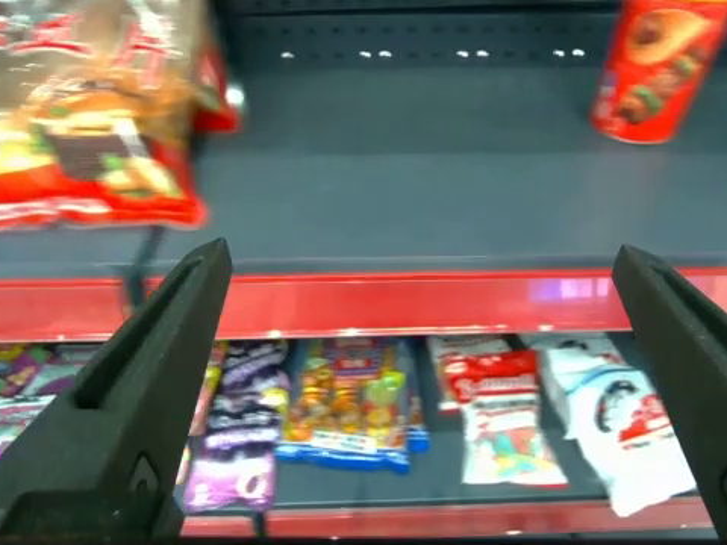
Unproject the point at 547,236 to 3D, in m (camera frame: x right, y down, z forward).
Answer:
(0.112, -0.021, 0.297)

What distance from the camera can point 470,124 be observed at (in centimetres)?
40.3

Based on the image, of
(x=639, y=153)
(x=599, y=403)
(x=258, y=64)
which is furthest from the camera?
(x=599, y=403)

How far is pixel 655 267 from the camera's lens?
114mm

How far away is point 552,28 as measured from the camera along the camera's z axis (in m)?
0.459

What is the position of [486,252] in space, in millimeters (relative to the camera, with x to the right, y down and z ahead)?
(73, -12, 288)

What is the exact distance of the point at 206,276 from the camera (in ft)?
0.378

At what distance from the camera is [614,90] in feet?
1.202

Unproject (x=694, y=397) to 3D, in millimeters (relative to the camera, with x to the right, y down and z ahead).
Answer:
(63, 24, 92)

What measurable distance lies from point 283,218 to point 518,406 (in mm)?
419

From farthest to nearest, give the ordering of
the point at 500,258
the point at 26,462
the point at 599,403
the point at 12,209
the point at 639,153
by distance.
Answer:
the point at 599,403
the point at 639,153
the point at 12,209
the point at 500,258
the point at 26,462

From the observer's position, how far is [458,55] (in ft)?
1.562

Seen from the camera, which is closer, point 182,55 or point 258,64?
point 182,55

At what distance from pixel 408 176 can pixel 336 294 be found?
4.51 inches

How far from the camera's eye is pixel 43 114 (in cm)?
30.9

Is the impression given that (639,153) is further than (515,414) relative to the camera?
No

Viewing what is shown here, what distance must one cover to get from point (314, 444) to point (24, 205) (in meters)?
0.376

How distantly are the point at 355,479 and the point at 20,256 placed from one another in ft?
1.339

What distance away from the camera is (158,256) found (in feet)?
0.978

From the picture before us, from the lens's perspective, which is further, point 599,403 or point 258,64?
point 599,403

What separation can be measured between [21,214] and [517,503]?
53.3 cm

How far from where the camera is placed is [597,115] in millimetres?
392

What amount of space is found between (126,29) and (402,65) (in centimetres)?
24.6
